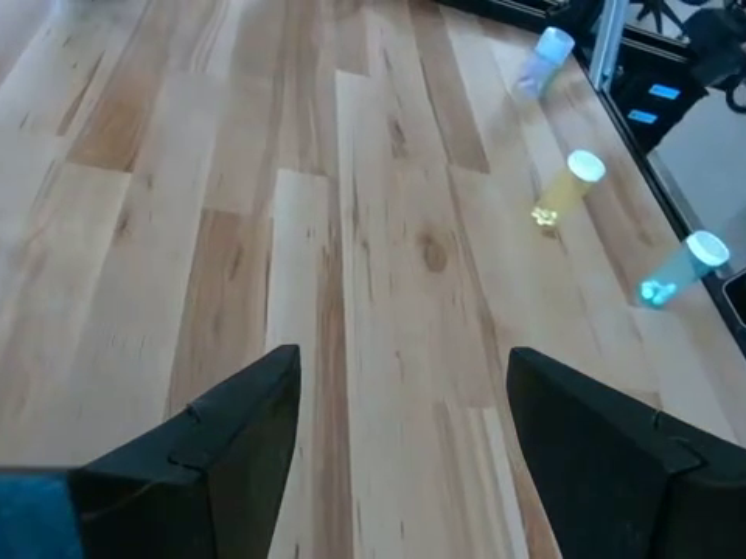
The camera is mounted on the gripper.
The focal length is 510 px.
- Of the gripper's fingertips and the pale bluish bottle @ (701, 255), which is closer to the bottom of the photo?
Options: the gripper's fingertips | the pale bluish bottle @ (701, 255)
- the gripper's fingertips
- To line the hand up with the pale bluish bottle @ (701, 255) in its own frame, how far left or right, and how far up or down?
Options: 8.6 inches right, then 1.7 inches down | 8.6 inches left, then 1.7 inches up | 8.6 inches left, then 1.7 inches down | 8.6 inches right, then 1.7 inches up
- 8.6 inches right, then 1.7 inches down
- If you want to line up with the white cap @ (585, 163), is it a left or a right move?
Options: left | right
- right
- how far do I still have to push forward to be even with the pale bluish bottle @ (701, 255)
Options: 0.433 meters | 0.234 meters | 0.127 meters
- 0.234 meters
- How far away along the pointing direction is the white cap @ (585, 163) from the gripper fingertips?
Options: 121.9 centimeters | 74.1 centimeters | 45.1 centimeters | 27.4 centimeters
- 27.4 centimeters
